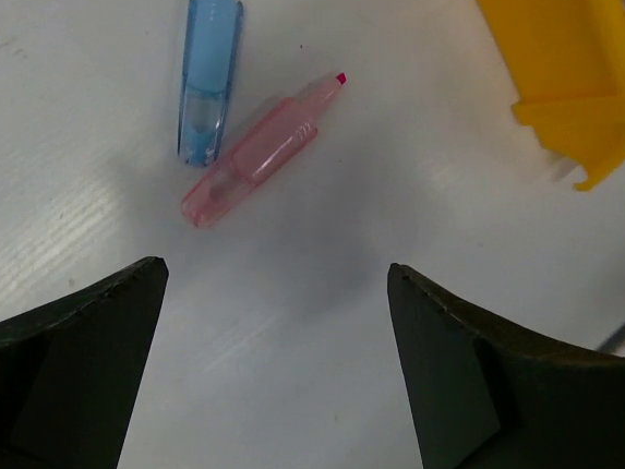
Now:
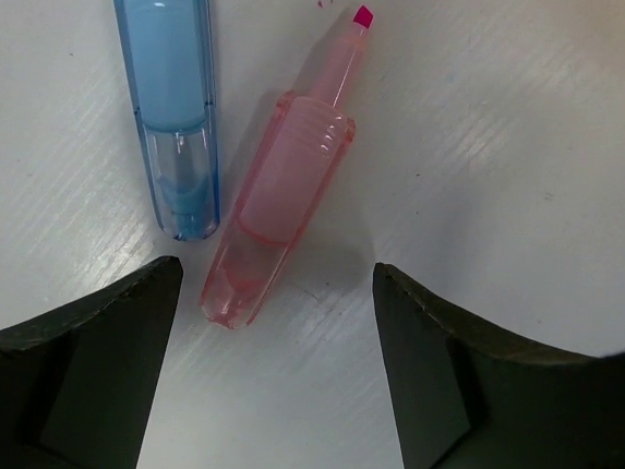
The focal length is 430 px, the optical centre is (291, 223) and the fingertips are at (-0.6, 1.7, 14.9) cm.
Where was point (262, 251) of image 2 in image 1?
[236, 183]
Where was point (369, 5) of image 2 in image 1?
[346, 74]
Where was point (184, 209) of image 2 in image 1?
[197, 142]
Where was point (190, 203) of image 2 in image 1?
[201, 140]
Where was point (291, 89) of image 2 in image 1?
[292, 97]
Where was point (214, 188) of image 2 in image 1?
[217, 138]
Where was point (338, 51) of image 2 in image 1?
[322, 89]
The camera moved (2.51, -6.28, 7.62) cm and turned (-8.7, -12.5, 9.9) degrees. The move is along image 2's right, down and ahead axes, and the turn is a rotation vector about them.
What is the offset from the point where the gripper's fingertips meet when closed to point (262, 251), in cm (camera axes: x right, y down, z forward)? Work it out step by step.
Match in image 1: (236, 183)
Lens distortion: small
With the camera's turn undone = (236, 183) rotated by (8.7, 12.5, -9.9) degrees = (318, 118)
Disparity in y = 118 − 251 = -133 px
Pixels from centre = 118 − 223 = -105 px
Depth = (focal length × move down − pixels from centre × move ahead) / disparity = (430 × (-6.28) − (-105) × 7.62) / (-133) = (-2700.4 − (-800.1)) / (-133) = -1900.3 / (-133) = 14.3 cm
Right of the camera = (x − centre x) × depth / focal length = (262 − 291) × 14.3 / 430 = -1.0 cm
Down from the camera = (y − centre y) × depth / focal length = (251 − 223) × 14.3 / 430 = 0.9 cm
From the fingertips = (right, down, depth) − fingertips = (-1.0, 0.9, 14.3) − (-0.6, 1.7, 14.9) = (-0.4, -0.8, -0.6) cm
Between the fingers? yes
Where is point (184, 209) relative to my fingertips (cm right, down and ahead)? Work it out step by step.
Match in image 1: (197, 142)
Lens distortion: small
With the camera's turn undone = (197, 142) rotated by (8.7, 12.5, -9.9) degrees = (272, 85)
Disparity in y = 85 − 209 = -124 px
Pixels from centre = 85 − 223 = -138 px
Depth = (focal length × move down − pixels from centre × move ahead) / disparity = (430 × (-6.28) − (-138) × 7.62) / (-124) = (-2700.4 − (-1051.56)) / (-124) = -1648.84 / (-124) = 13.3 cm
Right of the camera = (x − centre x) × depth / focal length = (184 − 291) × 13.3 / 430 = -3.3 cm
Down from the camera = (y − centre y) × depth / focal length = (209 − 223) × 13.3 / 430 = -0.4 cm
From the fingertips = (right, down, depth) − fingertips = (-3.3, -0.4, 13.3) − (-0.6, 1.7, 14.9) = (-2.7, -2.1, -1.6) cm
Between the fingers? no
